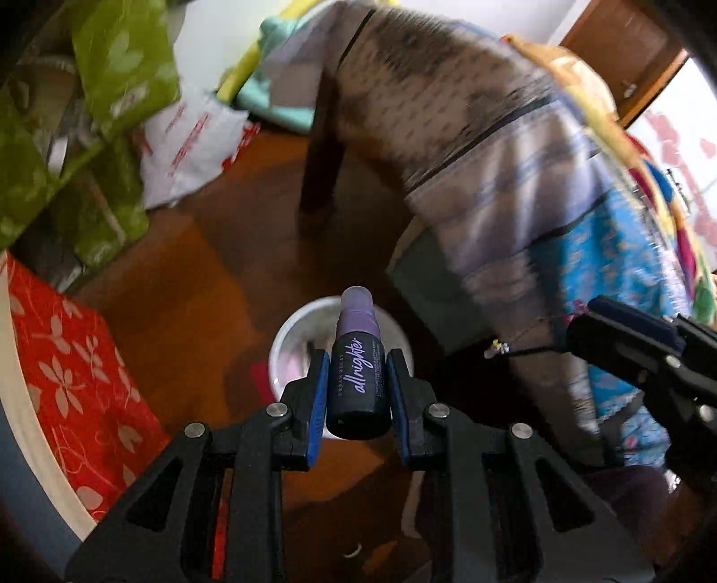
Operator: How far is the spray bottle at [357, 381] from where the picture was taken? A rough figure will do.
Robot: I'd say 100 mm.
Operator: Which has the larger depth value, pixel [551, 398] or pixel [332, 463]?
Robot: Looks like pixel [332, 463].
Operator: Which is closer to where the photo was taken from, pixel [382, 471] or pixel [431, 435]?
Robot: pixel [431, 435]
